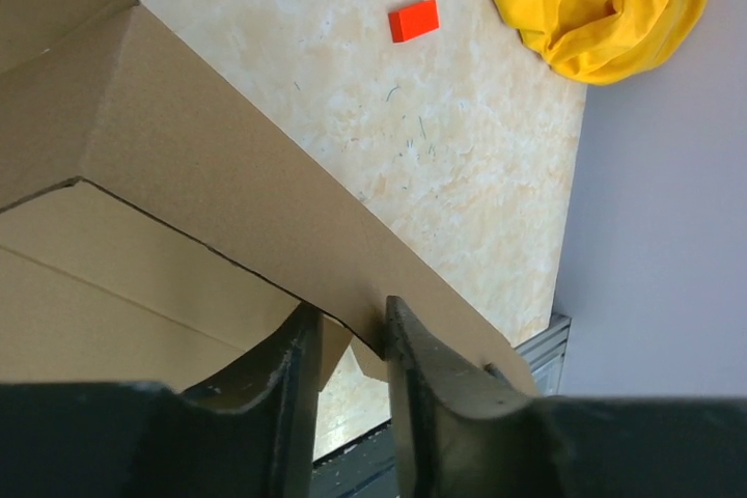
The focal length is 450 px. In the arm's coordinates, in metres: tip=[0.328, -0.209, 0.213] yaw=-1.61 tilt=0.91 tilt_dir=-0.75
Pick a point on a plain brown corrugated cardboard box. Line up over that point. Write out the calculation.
Plain brown corrugated cardboard box: at (102, 173)
Where the gripper would land: (160, 225)
Error right in the picture ≈ -0.072 m
Error up in the picture ≈ 0.047 m
Picture right, in the arm's axes = (cos(yaw), sin(yaw)) = (cos(-1.61), sin(-1.61)) = (-0.039, -0.999)
Picture up, in the arm's axes = (-sin(yaw), cos(yaw)) = (0.999, -0.039)
Move = error right × picture right + error up × picture up = -0.072 × (-0.039, -0.999) + 0.047 × (0.999, -0.039) = (0.050, 0.070) m
Target = tip + move = (0.328, -0.209) + (0.050, 0.070) = (0.378, -0.139) m
Distance to move = √(0.050² + 0.070²) = 0.086 m
Already lined up (within 0.02 m)? 0.086 ≥ 0.02, so no
